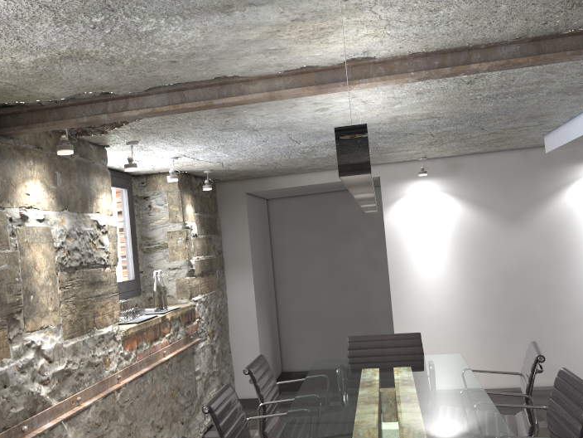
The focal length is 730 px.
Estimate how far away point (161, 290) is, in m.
5.390
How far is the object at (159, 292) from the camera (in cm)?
533.6
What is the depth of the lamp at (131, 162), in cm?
426.1
